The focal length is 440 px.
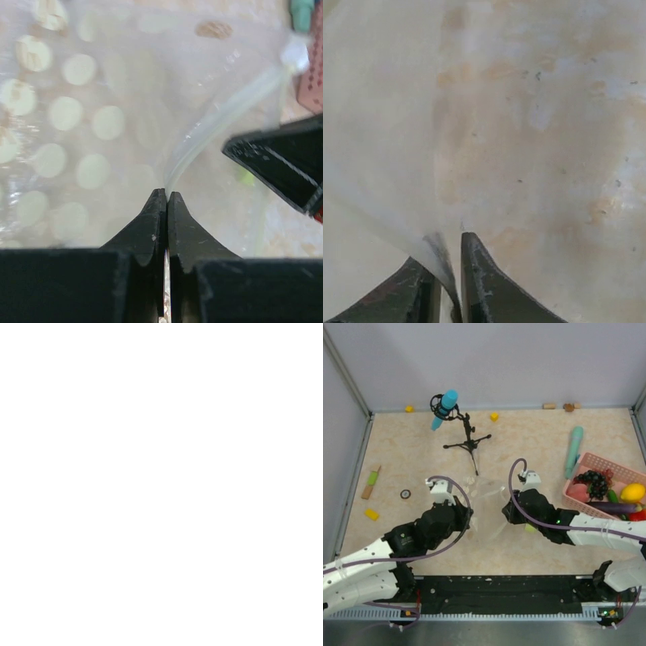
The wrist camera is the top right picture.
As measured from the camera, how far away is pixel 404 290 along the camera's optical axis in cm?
9.1

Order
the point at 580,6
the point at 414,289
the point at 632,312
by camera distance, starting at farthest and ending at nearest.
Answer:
the point at 580,6 > the point at 632,312 > the point at 414,289

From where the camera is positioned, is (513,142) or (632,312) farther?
(513,142)

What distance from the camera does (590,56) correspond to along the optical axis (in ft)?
0.714

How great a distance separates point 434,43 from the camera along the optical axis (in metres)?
0.254

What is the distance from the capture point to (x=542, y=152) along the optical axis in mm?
223

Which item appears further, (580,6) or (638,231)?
(580,6)

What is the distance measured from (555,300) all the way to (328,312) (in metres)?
0.146

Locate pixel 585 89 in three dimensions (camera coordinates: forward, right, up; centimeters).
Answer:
(21.7, 4.9, 3.5)

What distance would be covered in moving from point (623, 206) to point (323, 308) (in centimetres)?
19.3

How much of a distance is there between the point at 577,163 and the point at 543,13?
0.079 metres

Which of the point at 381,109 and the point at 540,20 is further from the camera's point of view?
the point at 381,109

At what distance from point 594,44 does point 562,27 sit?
0.062 feet

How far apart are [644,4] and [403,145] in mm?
145

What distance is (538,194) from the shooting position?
22.2 centimetres

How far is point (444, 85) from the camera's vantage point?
9.77 inches

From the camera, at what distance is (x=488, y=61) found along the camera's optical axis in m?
0.239

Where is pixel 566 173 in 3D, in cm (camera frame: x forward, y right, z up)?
(21.7, 4.0, -0.6)

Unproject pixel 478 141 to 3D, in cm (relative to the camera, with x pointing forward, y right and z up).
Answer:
(23.7, -0.4, 1.1)

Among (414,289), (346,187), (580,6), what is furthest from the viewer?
(346,187)

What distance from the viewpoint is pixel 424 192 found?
0.816 ft

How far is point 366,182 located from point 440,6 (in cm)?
11.2

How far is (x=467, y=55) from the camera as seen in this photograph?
0.244 m
